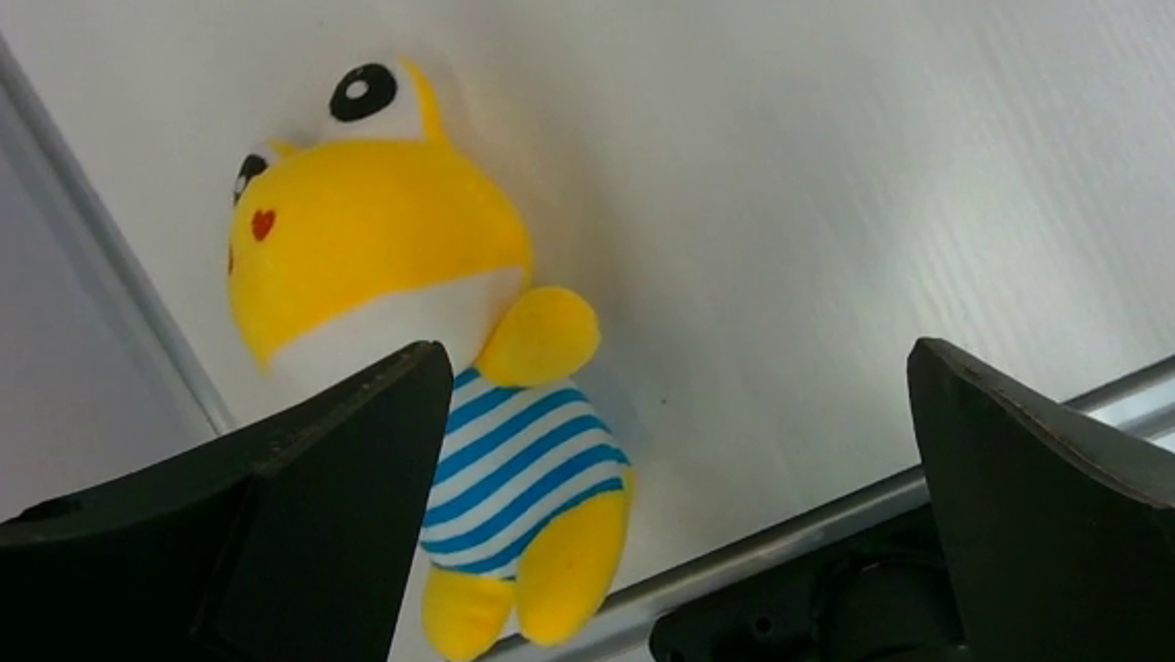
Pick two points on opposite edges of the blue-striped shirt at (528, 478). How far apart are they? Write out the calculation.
Physical size ≈ 6.5 cm
Endpoints: (507, 578), (549, 387)
Apparent size = √((549 − 507)² + (578 − 387)²) = 196 px
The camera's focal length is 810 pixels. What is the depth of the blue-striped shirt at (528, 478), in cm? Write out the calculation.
Depth = focal length × physical size ÷ apparent size = 810 × 6.5 ÷ 196 = 26.9 cm
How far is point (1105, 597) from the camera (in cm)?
7.9
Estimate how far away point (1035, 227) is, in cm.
28.2
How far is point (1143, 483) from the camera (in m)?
0.080
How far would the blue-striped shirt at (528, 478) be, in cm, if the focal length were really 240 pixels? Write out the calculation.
Depth = focal length × physical size ÷ apparent size = 240 × 6.5 ÷ 196 = 8.0 cm
